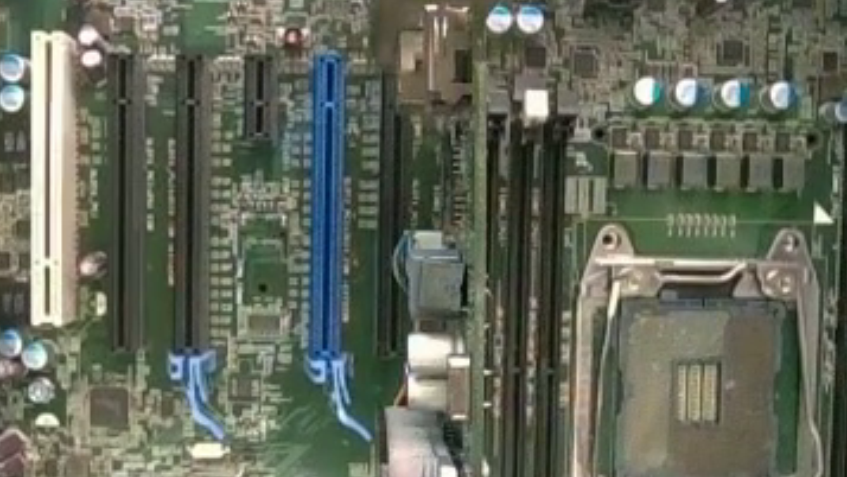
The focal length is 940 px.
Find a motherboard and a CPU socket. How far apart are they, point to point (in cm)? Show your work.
Motherboard: pixel (667, 193), depth ~ 28.7 cm
CPU socket: pixel (698, 449), depth ~ 29.0 cm
Gap across the image ~ 8.0 cm
Depth gap = 29.0 - 28.7 = 0.3 cm
Straight-line distance = sqrt(gap across the image**2 + depth gap**2) = sqrt(8.0**2 + 0.3**2) = 8.0 cm
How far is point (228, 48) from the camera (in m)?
0.283
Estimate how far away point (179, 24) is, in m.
0.283
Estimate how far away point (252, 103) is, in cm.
27.9
